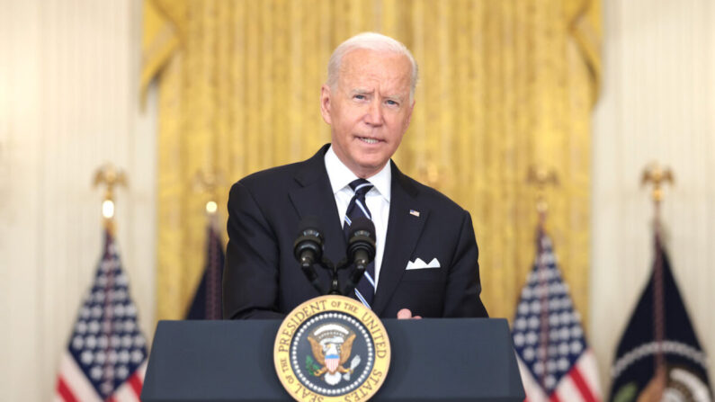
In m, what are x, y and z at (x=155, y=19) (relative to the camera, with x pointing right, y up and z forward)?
(-1.76, 1.58, 16.52)

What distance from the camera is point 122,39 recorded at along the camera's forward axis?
16.7 metres

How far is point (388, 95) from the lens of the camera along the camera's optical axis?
554 cm

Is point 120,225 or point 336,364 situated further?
point 120,225

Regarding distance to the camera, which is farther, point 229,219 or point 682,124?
point 682,124

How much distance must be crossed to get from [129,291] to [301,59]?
2.82 m

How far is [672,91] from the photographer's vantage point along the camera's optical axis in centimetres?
1672

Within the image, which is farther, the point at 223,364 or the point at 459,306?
the point at 459,306

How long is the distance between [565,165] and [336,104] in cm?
1119

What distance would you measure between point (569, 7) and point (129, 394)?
5143 mm

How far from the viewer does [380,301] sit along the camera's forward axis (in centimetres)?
533

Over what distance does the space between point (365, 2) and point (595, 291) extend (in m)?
3.32

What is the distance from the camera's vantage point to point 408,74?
18.5 feet

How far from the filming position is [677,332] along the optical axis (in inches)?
618

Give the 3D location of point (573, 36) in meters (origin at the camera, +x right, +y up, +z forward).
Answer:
(1.92, 1.46, 16.86)

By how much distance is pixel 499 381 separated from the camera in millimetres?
4070

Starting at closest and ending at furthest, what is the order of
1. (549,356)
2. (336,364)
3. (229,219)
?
(336,364) < (229,219) < (549,356)

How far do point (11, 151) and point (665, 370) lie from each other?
5.83 meters

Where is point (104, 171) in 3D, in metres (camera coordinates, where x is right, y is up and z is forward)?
(-2.14, 0.25, 16.06)

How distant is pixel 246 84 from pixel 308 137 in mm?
721

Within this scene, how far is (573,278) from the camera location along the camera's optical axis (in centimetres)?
1656

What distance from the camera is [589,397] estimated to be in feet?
50.4

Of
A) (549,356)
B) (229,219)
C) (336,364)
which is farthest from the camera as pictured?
(549,356)
